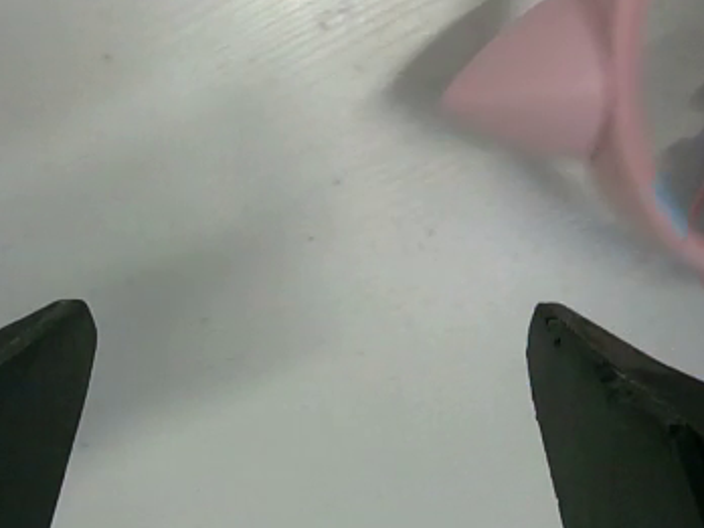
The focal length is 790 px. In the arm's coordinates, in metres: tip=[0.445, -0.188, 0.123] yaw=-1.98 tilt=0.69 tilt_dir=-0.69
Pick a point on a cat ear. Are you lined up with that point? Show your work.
Cat ear: at (545, 79)
Where the gripper would land if it went straight down: (240, 197)
Error right in the image: about 0.077 m
Error up in the image: about 0.040 m
Image right, in the arm's axes = (cos(yaw), sin(yaw)) = (cos(-1.98), sin(-1.98)) = (-0.398, -0.917)
Image up, in the arm's axes = (-sin(yaw), cos(yaw)) = (0.917, -0.398)
Move = error right * image right + error up * image up = 0.077 * (-0.398, -0.917) + 0.040 * (0.917, -0.398) = (0.006, -0.087) m
Goal = tip + move = (0.445, -0.188) + (0.006, -0.087) = (0.451, -0.275) m
Distance to move = sqrt(0.006^2 + (-0.087)^2) = 0.087 m
Lined up (within 0.02 m)? 0.087 >= 0.02, so no
